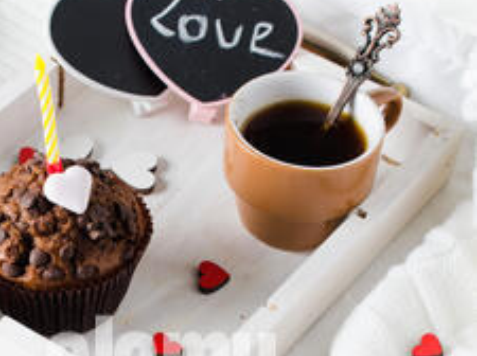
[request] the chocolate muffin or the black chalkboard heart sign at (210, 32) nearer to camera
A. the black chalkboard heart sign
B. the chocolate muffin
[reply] B
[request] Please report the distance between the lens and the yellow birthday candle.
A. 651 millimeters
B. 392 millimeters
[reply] A
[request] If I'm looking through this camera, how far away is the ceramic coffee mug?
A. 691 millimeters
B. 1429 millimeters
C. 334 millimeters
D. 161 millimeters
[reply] A
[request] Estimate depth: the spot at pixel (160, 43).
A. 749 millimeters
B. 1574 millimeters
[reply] A
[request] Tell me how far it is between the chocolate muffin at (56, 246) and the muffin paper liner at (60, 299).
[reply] 23 millimeters.
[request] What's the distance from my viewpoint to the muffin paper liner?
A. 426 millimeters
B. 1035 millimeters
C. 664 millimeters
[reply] C
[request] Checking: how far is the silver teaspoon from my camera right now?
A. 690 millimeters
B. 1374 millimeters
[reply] A
